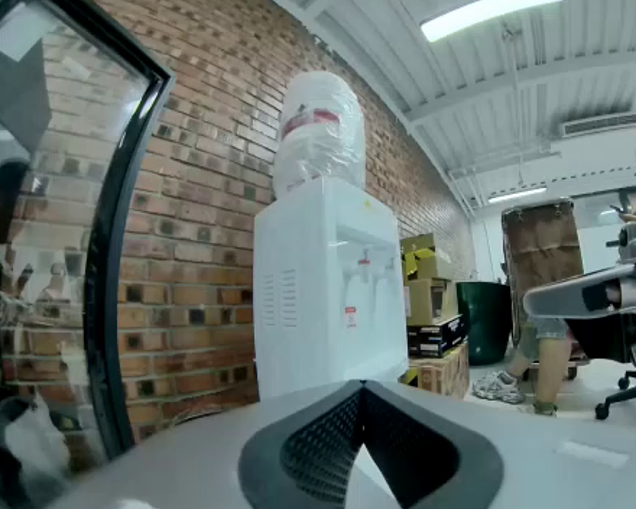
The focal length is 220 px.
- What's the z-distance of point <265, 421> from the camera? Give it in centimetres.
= 7.0
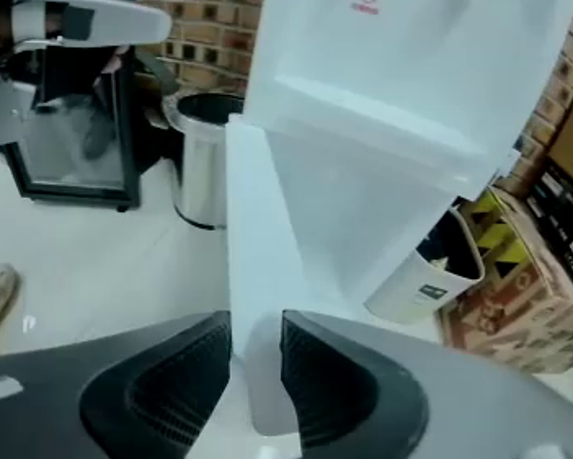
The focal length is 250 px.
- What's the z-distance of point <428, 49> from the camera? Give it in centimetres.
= 19.5
